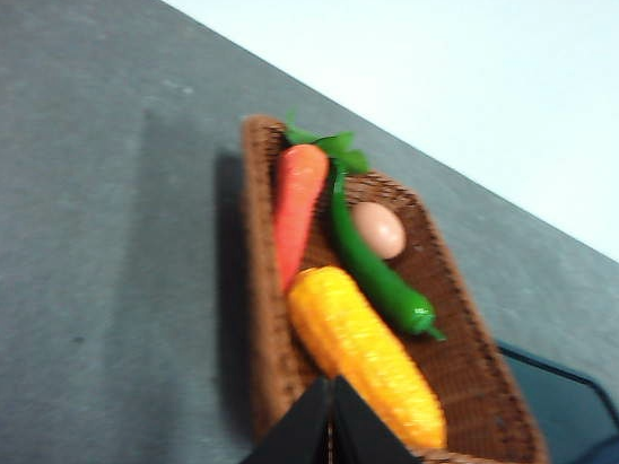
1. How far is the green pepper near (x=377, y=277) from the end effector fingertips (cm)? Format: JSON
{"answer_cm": 29.1}
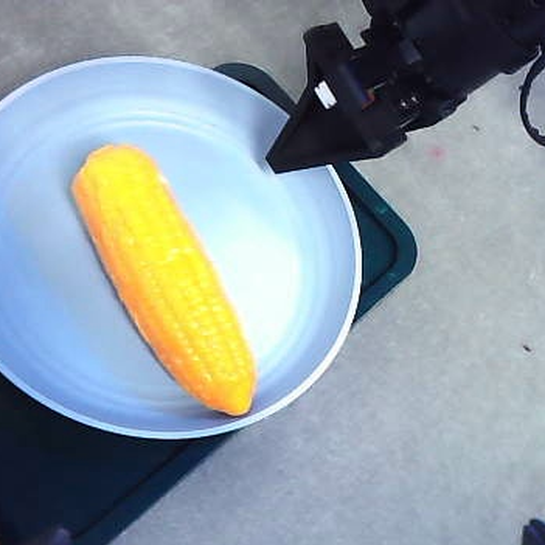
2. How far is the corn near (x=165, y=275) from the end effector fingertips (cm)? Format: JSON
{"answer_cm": 22.5}
